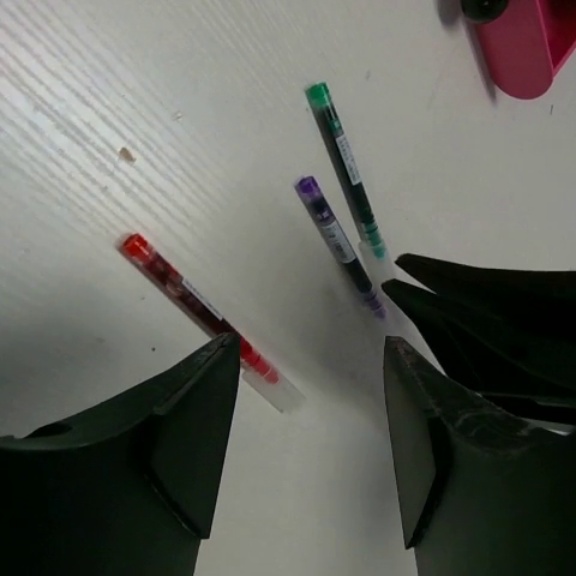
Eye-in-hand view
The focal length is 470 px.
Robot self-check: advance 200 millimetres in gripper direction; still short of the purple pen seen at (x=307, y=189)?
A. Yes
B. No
B
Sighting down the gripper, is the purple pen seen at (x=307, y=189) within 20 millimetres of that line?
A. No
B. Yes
A
